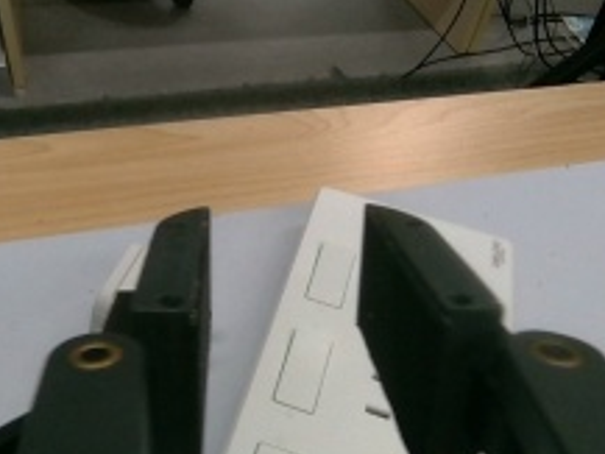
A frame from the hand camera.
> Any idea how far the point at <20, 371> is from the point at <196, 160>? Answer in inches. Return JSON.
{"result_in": 6.4}
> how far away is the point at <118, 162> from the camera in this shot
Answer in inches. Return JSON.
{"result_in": 12.8}
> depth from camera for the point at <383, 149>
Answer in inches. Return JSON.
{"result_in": 14.7}
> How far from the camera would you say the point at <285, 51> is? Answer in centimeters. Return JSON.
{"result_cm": 157.9}
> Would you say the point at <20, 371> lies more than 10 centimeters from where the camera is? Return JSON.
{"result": true}
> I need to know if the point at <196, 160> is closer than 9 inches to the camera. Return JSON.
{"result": false}
